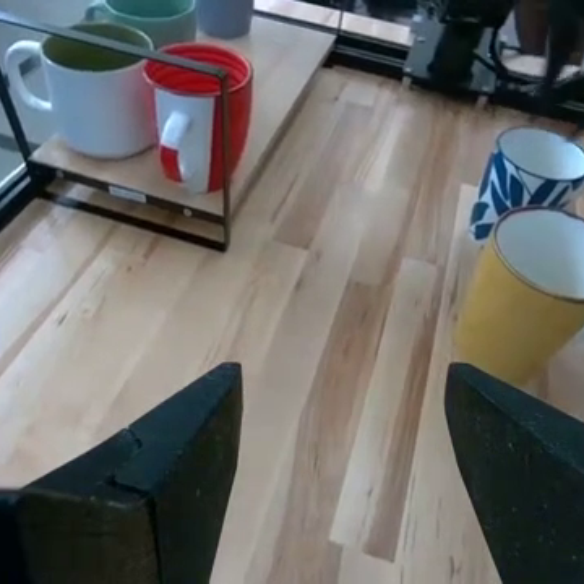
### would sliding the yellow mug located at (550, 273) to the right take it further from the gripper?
yes

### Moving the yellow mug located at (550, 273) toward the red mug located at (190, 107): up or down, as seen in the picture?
up

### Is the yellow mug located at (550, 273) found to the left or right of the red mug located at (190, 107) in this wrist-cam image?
right

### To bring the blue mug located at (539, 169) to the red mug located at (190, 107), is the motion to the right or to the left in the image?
left

